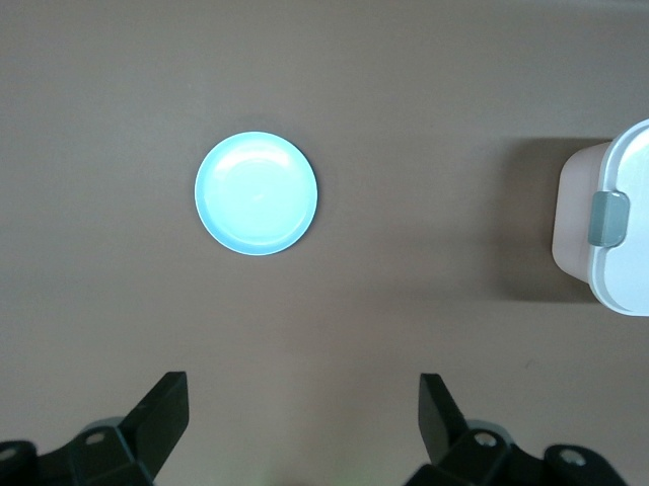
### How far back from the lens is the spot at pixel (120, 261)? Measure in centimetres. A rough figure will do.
63 cm

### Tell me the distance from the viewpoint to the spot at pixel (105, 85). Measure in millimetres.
585 mm

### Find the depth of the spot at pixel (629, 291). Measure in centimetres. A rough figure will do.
47 cm

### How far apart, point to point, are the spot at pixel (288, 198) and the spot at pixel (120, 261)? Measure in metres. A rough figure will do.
0.29 m

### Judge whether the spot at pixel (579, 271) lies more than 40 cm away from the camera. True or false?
true

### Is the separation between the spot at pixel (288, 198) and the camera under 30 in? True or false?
true

